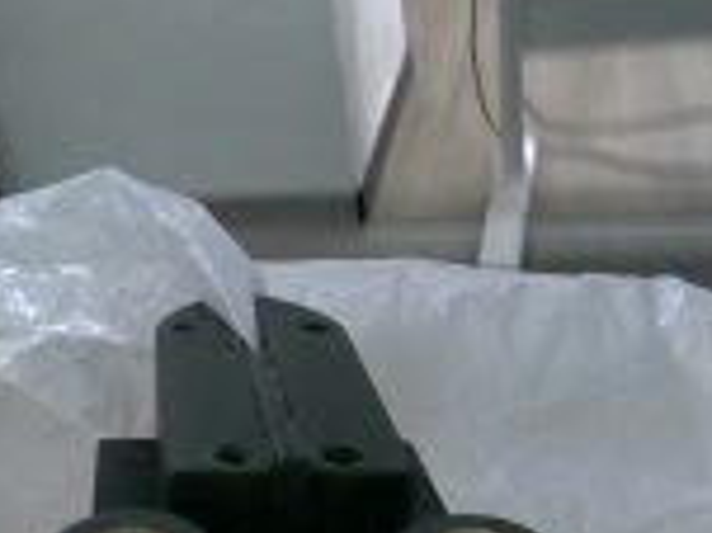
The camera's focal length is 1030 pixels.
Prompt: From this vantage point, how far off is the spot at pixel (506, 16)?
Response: 1.8 meters

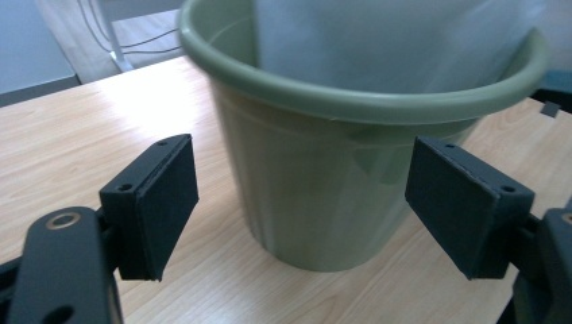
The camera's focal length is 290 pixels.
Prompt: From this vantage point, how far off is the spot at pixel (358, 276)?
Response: 0.3 meters

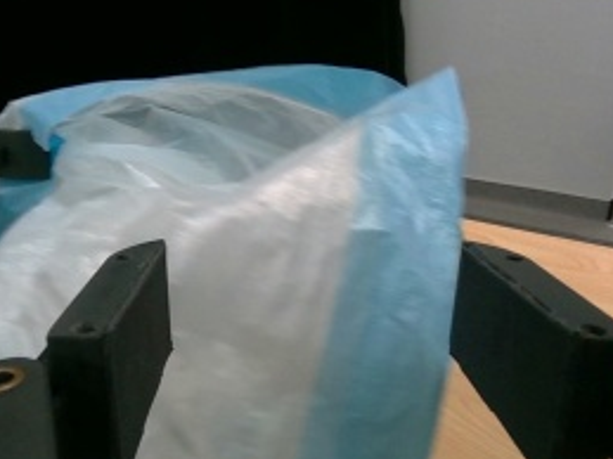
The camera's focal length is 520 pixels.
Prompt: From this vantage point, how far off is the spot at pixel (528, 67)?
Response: 1.8 meters

